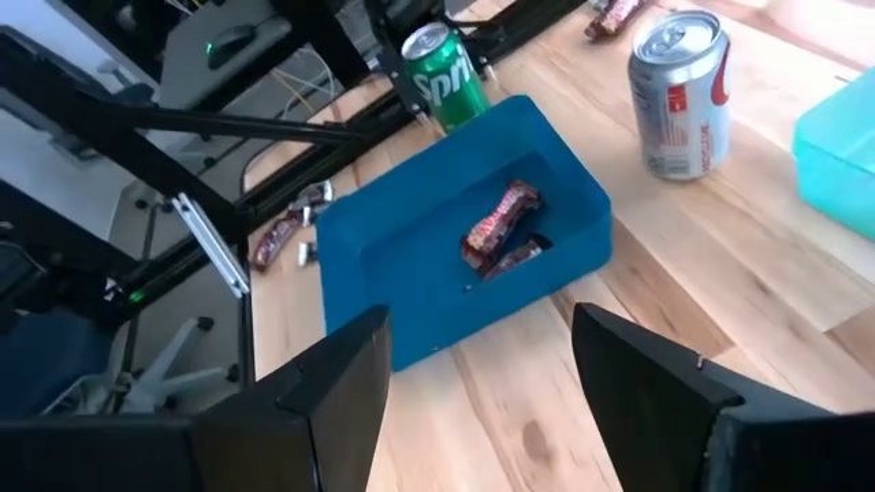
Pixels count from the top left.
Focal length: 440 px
Question: Please estimate how far the teal basket at (842, 134) lies ahead of the gripper tips along its pointing axis.
Answer: 23.3 cm

Question: What direction, left or right, puts the gripper in line with the teal basket at (842, 134)?
Answer: right

